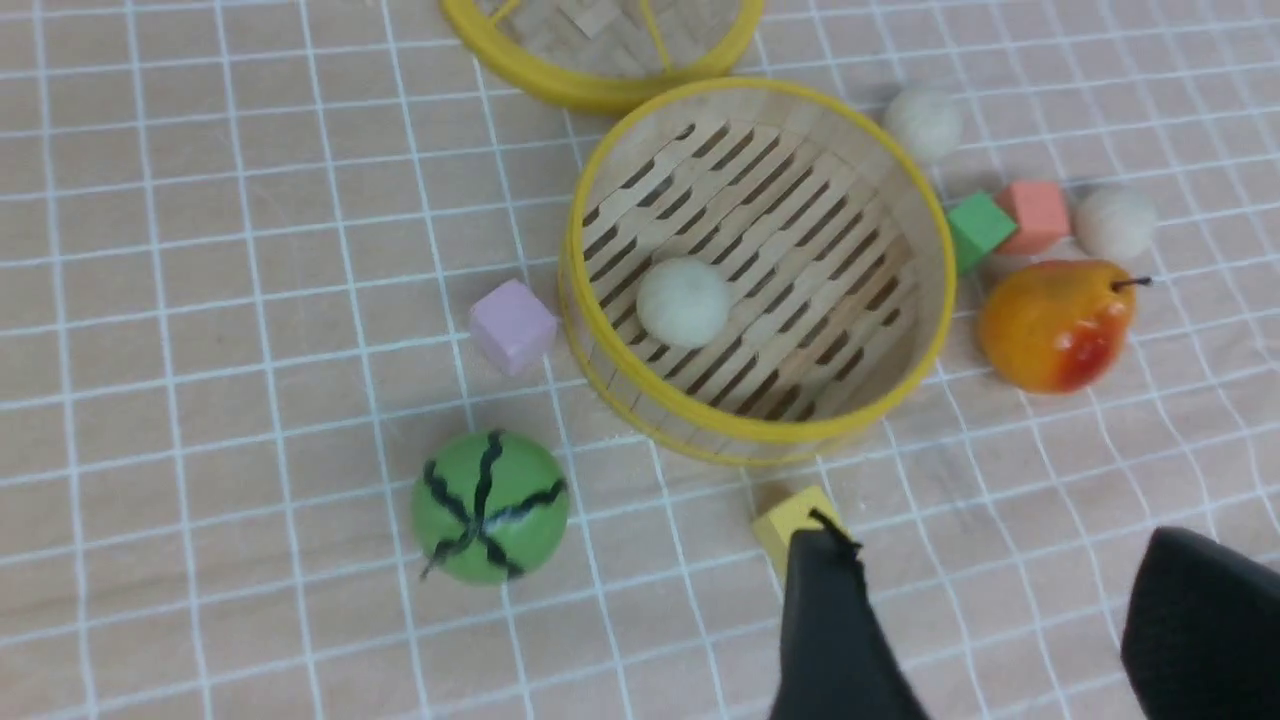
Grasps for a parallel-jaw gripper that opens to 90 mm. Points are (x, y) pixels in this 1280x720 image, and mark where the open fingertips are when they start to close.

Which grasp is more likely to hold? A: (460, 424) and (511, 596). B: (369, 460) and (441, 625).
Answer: A

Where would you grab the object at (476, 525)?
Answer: [[398, 482], [580, 533]]

